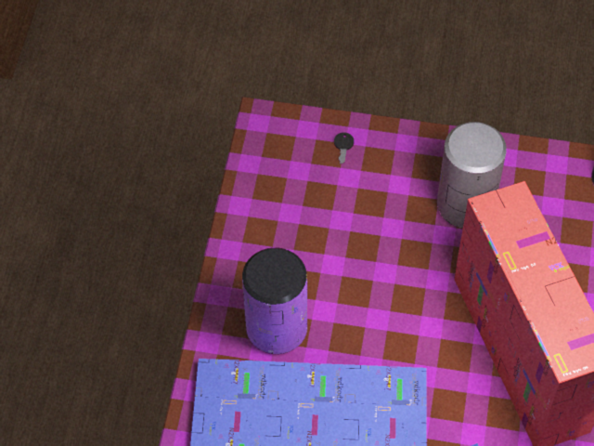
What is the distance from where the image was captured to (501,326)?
1.49 metres

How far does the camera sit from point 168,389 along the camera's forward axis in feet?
8.37

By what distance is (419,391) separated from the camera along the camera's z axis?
1533mm

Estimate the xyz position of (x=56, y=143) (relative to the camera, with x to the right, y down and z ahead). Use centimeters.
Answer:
(-46.6, -15.4, 282.4)

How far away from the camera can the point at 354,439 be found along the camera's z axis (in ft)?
4.94

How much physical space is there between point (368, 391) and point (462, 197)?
23.8 cm

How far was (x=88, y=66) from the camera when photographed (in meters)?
2.92

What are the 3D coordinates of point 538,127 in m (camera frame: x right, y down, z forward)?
(0.470, -0.185, 2.833)

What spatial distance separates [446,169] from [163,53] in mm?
1455

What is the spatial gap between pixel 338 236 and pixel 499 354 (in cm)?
23.7

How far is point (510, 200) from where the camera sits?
1.47 meters

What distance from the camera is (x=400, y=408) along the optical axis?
1.52 meters

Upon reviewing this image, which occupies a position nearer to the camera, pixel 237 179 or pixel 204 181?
pixel 237 179

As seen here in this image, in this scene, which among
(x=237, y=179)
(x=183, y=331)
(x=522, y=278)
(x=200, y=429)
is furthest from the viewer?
(x=183, y=331)

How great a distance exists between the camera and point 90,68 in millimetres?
2917

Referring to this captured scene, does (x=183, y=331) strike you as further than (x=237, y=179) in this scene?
Yes

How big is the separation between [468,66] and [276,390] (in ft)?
4.94

